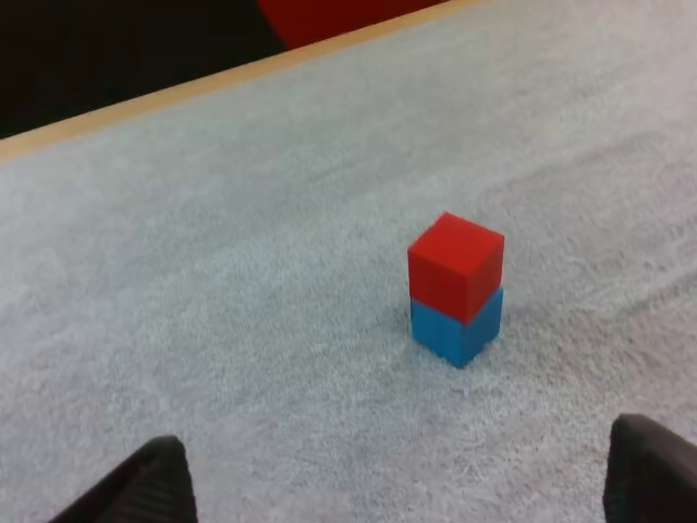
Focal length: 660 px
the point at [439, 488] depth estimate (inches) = 14
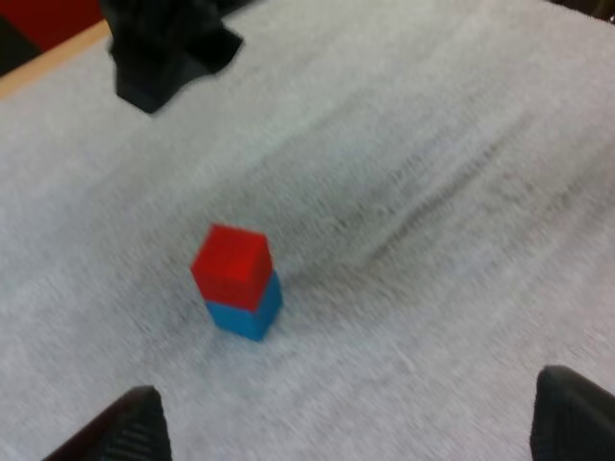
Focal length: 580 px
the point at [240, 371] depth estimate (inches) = 17
